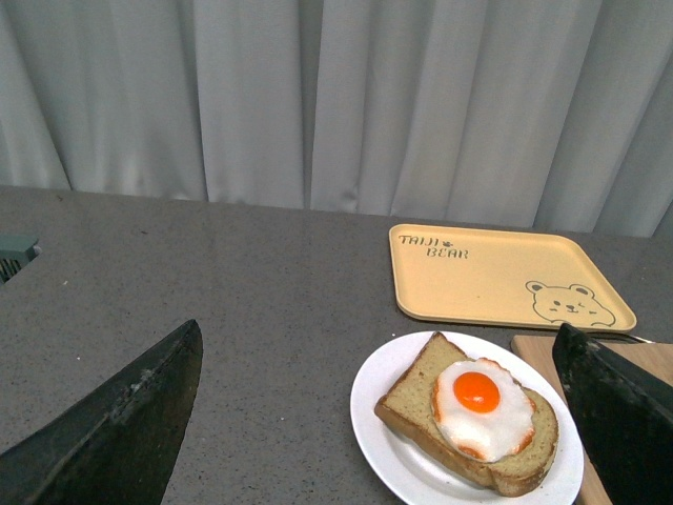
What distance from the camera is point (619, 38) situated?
0.590 metres

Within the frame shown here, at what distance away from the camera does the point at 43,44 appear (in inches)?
25.05

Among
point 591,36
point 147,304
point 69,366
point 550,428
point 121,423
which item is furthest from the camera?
point 591,36

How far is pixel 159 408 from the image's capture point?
0.078 meters

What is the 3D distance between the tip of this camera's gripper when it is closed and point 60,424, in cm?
6.5

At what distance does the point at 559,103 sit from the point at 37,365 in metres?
0.759

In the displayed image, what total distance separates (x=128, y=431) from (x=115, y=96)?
75.1 cm

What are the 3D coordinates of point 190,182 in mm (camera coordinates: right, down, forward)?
(-262, -137, 755)

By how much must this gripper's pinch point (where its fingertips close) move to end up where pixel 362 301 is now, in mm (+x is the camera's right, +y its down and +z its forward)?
(24, 37, 446)

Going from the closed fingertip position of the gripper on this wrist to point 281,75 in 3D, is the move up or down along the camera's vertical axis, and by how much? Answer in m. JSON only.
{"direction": "up", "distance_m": 0.292}

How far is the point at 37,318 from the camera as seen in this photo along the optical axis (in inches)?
19.21

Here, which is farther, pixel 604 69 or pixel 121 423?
pixel 604 69

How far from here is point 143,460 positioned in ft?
0.243

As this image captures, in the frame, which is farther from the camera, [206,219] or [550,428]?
[206,219]

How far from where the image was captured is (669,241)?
0.744 meters

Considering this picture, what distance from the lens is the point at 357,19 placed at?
0.571m

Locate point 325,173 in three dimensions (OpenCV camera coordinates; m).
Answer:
(-0.018, -0.144, 0.706)

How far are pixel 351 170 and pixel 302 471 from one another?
1.584ft

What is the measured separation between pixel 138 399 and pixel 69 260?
62.1 centimetres

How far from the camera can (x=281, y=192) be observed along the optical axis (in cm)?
74.1

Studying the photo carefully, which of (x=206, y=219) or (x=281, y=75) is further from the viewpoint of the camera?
(x=206, y=219)

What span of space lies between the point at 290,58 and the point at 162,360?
0.616 metres

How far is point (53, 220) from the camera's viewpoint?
0.675m

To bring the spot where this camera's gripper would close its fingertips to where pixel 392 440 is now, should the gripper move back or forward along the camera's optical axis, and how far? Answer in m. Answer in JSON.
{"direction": "forward", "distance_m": 0.255}

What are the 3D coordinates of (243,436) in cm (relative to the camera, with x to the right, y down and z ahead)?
(-8.3, 15.9, 37.6)

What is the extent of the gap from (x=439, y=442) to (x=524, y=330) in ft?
0.822

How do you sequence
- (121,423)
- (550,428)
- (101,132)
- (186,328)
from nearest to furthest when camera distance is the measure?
(121,423) < (186,328) < (550,428) < (101,132)
